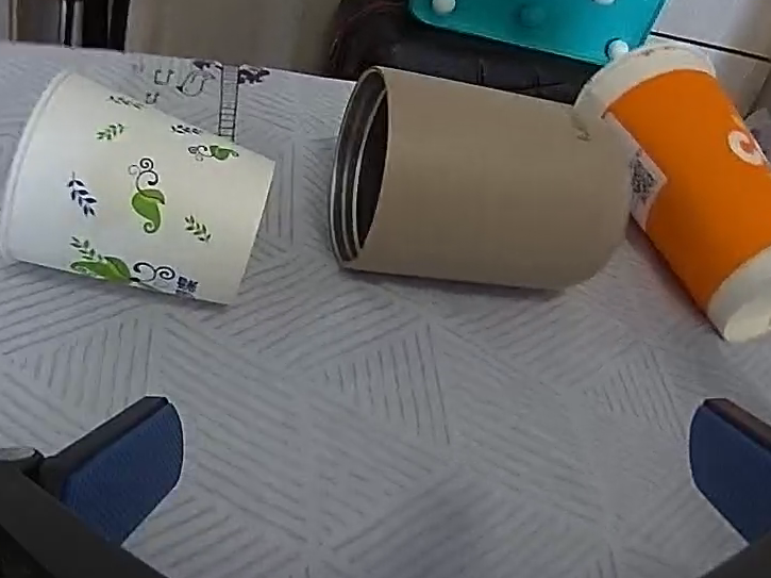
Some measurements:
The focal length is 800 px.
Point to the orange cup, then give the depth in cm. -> x=711, y=192, 33.7 cm
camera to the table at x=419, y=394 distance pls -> 26.9 cm
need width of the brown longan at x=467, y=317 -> no brown longan in view
